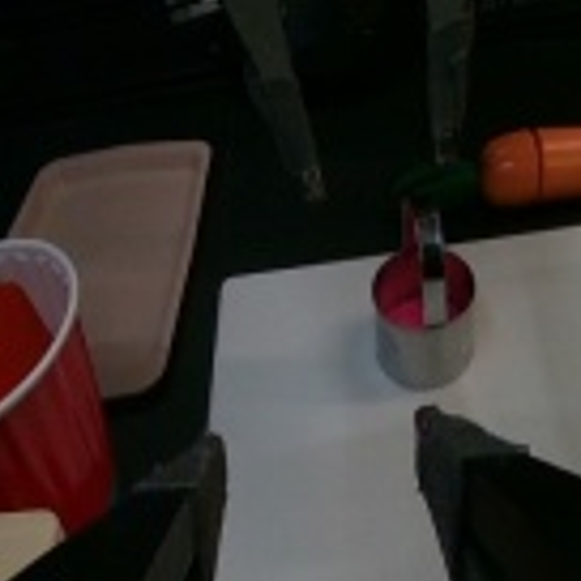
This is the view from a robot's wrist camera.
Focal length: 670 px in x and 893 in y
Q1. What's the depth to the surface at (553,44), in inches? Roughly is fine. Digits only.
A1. 23

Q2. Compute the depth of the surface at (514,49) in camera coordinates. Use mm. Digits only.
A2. 599

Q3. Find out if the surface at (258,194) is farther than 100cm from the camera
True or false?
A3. false

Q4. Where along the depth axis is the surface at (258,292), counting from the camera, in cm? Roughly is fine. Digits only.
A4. 44

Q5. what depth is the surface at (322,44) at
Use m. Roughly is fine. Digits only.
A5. 0.56

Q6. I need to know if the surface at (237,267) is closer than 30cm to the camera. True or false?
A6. false

